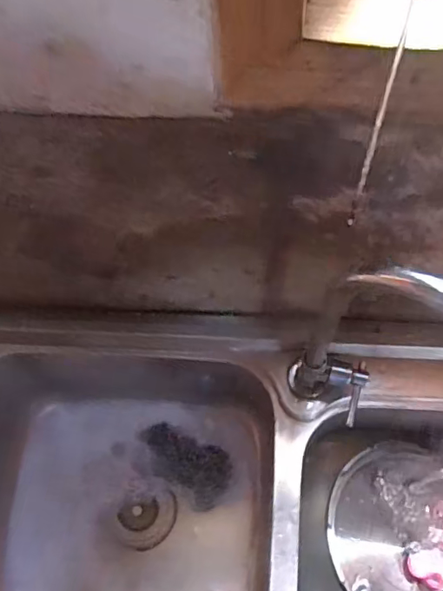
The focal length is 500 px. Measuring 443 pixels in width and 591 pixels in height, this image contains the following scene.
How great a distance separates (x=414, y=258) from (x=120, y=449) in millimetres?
481

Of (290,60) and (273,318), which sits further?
(273,318)

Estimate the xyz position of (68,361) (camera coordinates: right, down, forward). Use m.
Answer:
(-0.224, 0.105, 0.755)

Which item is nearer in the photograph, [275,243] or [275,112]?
[275,112]

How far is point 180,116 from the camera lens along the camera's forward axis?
0.36m

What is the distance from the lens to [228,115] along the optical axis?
359mm

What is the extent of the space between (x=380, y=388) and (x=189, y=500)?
32.1 centimetres

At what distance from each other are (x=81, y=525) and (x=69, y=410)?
0.17 m

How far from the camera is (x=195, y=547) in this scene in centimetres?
66.5

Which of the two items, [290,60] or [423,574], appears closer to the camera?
[290,60]

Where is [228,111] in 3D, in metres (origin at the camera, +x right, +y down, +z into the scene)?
(0.006, -0.111, 0.356)

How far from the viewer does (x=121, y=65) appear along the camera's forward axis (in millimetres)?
331

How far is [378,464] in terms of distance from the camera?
633 millimetres

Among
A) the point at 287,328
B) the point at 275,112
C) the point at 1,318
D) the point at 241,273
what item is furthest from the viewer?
the point at 1,318

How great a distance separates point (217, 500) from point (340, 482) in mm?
195

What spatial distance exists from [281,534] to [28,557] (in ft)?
1.27

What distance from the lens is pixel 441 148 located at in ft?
1.18

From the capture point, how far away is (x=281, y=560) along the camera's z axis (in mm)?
500

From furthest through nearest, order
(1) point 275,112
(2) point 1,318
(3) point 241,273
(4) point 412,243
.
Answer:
1. (2) point 1,318
2. (3) point 241,273
3. (4) point 412,243
4. (1) point 275,112

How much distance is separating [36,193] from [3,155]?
4.5 cm

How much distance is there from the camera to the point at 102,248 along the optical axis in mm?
512

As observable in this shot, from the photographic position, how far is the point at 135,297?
1.933 ft

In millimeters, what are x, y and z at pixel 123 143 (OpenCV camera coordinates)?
(-66, -98, 388)
